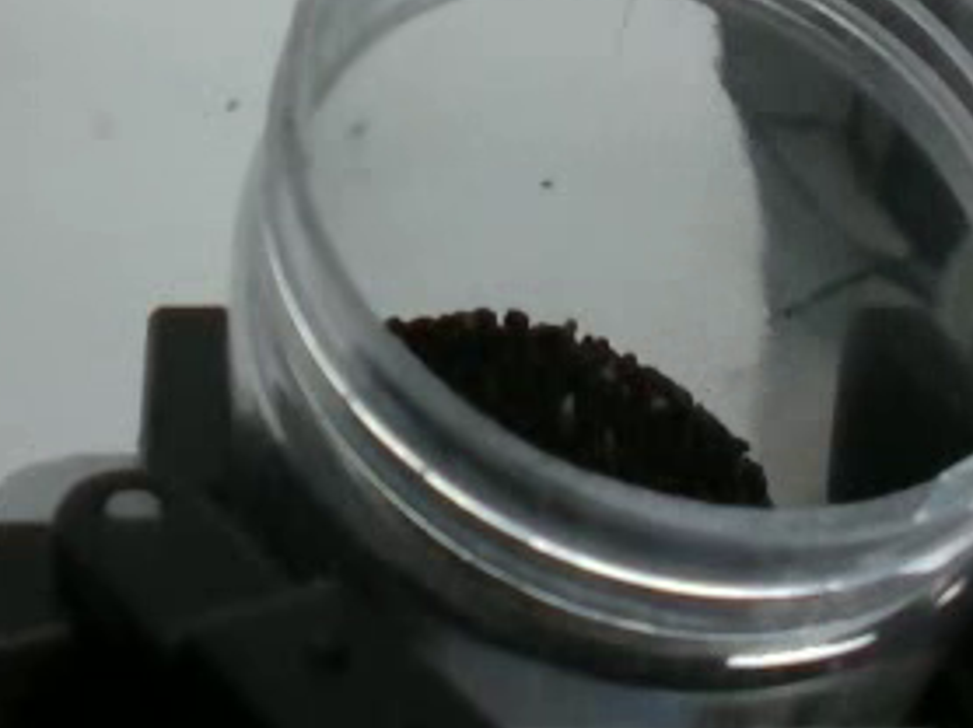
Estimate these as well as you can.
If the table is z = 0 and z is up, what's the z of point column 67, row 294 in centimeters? 0.0
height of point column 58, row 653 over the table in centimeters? 30.1
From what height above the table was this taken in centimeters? 43.4
